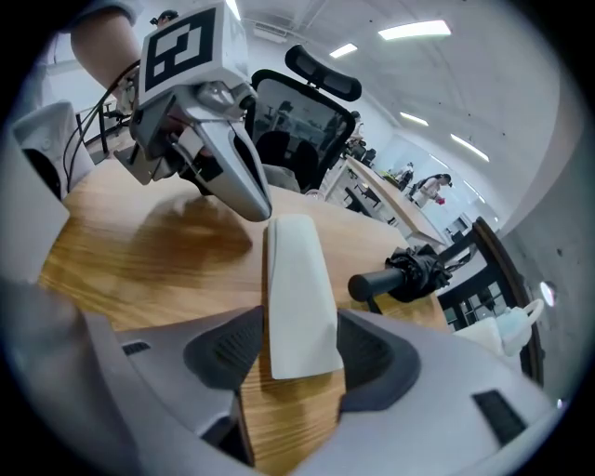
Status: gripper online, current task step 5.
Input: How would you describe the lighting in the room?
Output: Bright, from ceiling lights
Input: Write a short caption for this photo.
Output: Gripper reaching for a folded white item
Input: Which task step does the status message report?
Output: The status message reports task step 5.
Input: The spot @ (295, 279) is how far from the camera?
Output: 12.8 centimetres.
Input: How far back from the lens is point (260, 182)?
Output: 13.9 centimetres.
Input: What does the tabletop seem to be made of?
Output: The tabletop seems to be made of wood.
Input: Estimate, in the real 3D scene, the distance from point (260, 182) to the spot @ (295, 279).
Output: 10.5 centimetres.
